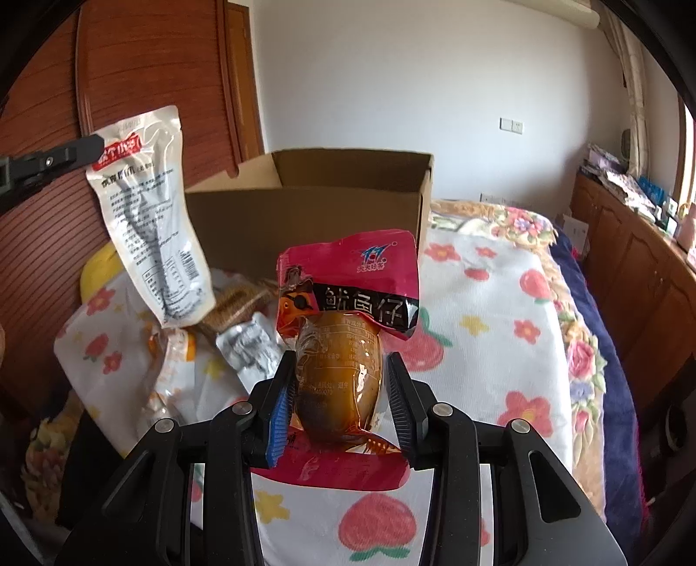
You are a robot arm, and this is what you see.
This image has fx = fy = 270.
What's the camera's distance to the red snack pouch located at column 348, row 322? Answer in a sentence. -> By my estimate, the red snack pouch located at column 348, row 322 is 103 mm from the camera.
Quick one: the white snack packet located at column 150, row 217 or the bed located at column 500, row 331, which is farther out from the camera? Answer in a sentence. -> For the bed located at column 500, row 331 versus the white snack packet located at column 150, row 217, the deeper object is the bed.
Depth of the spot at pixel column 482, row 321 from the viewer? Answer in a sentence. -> In camera coordinates, the spot at pixel column 482, row 321 has a depth of 253 mm.
